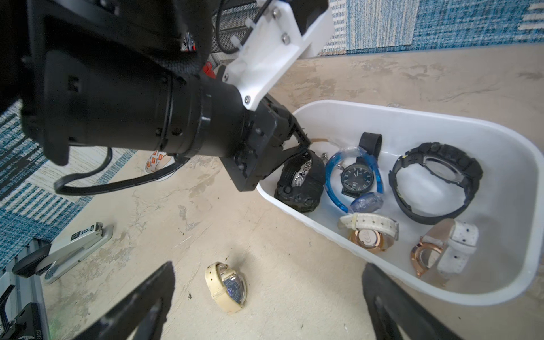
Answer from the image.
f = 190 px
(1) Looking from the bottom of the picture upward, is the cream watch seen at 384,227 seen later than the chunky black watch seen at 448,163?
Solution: no
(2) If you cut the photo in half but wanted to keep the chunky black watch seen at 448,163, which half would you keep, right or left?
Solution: right
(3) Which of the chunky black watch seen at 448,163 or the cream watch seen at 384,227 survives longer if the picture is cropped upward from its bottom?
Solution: the chunky black watch
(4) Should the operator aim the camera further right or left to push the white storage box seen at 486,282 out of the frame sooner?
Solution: left
